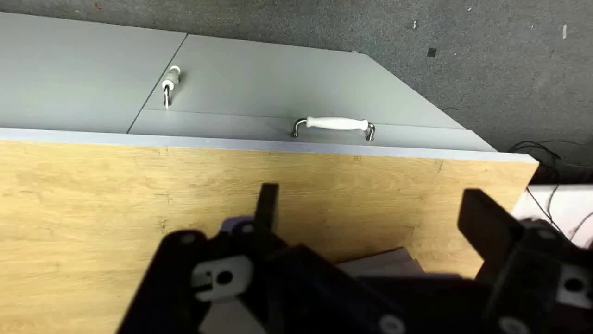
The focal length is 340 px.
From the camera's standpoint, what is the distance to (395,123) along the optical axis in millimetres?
615

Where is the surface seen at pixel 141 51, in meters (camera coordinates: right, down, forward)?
(-0.348, -0.258, 0.751)

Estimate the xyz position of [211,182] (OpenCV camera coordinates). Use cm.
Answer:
(-10.9, 1.7, 42.4)

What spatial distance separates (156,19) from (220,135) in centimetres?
82.3

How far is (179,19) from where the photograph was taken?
1101 mm

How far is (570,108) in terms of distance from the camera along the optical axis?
150.6 centimetres

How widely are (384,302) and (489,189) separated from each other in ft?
1.67

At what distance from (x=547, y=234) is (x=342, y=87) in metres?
0.67

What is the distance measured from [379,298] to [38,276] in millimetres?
534

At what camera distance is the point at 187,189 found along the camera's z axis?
16.68 inches

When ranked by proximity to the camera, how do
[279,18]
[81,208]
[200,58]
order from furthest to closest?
[279,18], [200,58], [81,208]

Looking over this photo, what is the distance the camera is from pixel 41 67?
1.930 ft

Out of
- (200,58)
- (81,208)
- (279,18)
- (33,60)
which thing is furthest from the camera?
(279,18)

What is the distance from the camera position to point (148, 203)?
42.4 cm

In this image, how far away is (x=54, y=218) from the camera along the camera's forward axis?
16.26 inches

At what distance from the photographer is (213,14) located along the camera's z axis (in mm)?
1109

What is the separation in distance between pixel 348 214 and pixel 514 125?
1.38 meters

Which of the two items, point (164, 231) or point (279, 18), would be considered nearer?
point (164, 231)

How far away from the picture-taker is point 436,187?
1.604ft

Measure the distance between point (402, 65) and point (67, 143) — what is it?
118.7 cm

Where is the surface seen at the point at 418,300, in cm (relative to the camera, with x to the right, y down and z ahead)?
(3.1, 3.4, 8.7)

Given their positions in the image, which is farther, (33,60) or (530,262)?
(33,60)
